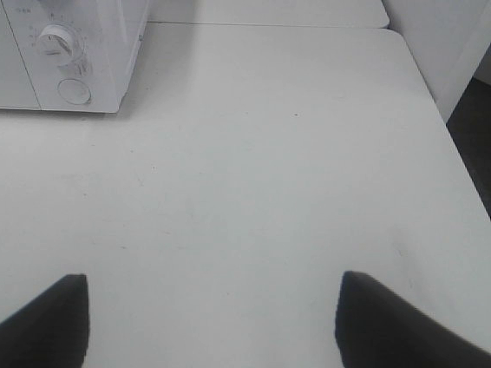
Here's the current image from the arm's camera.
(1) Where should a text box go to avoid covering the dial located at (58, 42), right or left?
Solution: Right.
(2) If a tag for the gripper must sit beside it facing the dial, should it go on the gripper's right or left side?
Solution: Left.
